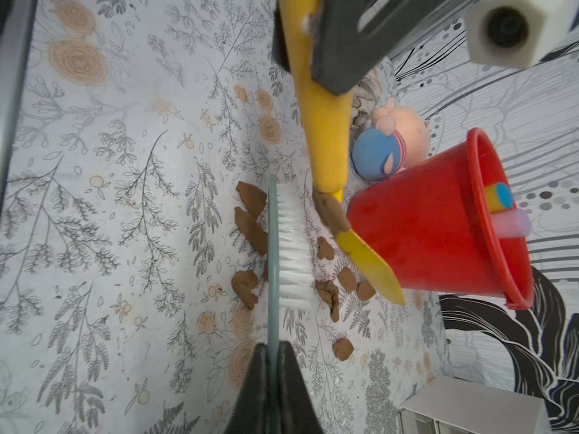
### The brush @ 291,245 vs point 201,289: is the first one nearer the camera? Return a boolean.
True

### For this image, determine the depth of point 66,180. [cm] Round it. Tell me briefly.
17 centimeters from the camera.

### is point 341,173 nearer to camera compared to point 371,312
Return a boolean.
True

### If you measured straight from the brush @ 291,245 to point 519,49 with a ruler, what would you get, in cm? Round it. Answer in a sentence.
The distance is about 13 centimeters.

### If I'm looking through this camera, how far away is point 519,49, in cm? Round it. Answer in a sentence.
It's 12 centimeters away.

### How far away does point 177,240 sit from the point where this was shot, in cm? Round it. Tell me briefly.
22 centimeters from the camera.

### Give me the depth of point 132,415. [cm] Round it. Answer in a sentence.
That's 17 centimeters.

